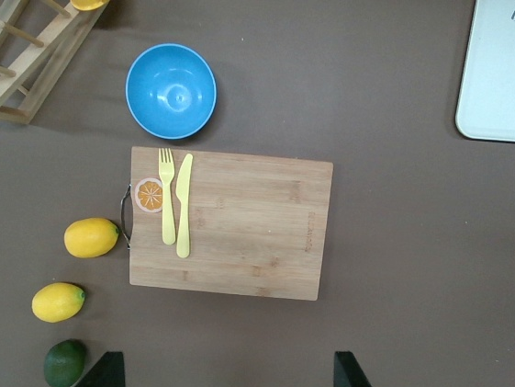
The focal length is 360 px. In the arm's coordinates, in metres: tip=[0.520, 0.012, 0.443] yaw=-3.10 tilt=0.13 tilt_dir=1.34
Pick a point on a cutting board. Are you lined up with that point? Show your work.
Cutting board: at (259, 209)
Where the gripper would land: (255, 205)
Gap right in the picture ~ 0.006 m
Gap up in the picture ~ -0.006 m
Picture right, in the arm's axes = (cos(yaw), sin(yaw)) = (cos(-3.10), sin(-3.10)) = (-0.999, -0.042)
Picture up, in the arm's axes = (-sin(yaw), cos(yaw)) = (0.042, -0.999)
Move = gap right * picture right + gap up * picture up = 0.006 * (-0.999, -0.042) + (-0.006) * (0.042, -0.999) = (-0.006, 0.006) m
Target = tip + move = (0.520, 0.012) + (-0.006, 0.006) = (0.514, 0.018) m
Distance to move = sqrt((-0.006)**2 + 0.006**2) = 0.008 m
Lined up (within 0.02 m)? 0.008 < 0.02, so yes
